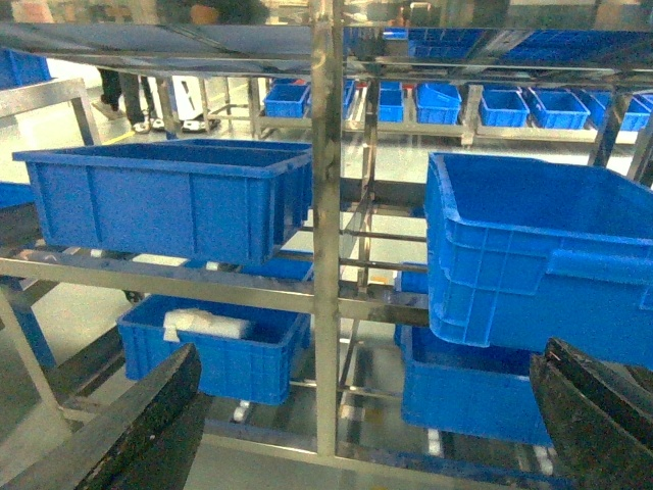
The Euclidean distance from the gripper fingertips to the handle located at column 531, row 256 is 0.40 meters.
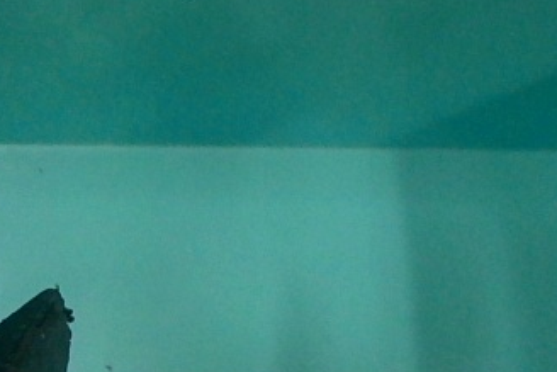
The Euclidean distance from the gripper fingertips to the blue box is 0.06 meters.
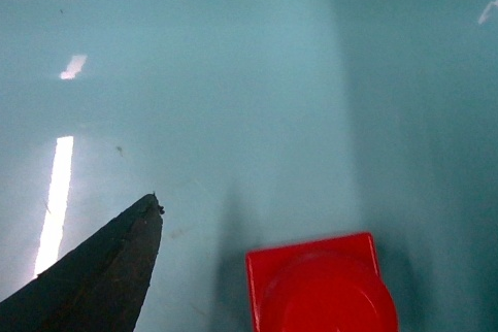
The Euclidean distance from the gripper fingertips to the blue box located at column 269, row 89 is 0.06 meters.
